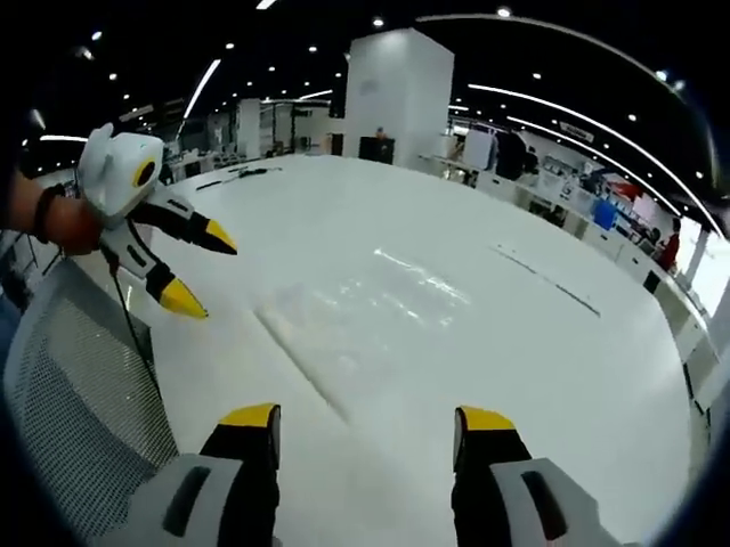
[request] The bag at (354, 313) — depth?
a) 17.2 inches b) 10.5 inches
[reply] b
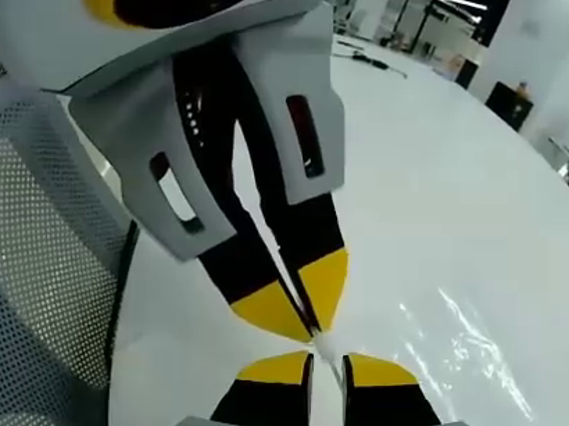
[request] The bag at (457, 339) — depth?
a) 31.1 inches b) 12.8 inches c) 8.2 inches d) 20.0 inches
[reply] c
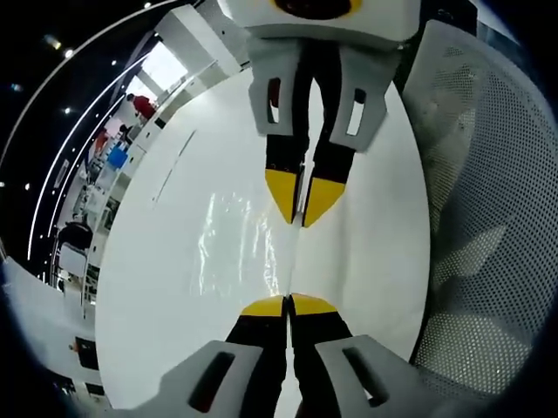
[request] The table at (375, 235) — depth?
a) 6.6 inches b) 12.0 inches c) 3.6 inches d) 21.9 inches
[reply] a
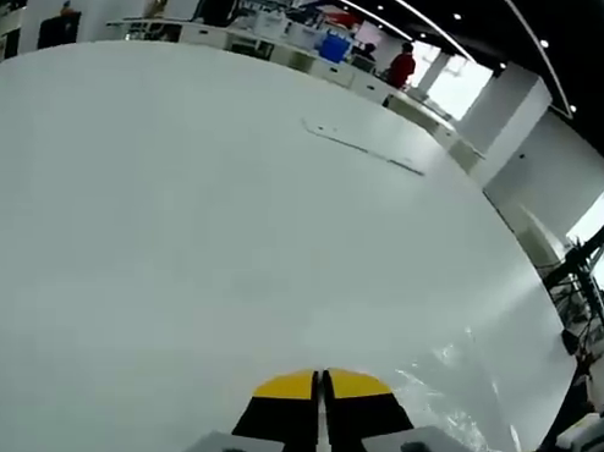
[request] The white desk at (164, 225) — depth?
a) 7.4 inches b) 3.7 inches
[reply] a
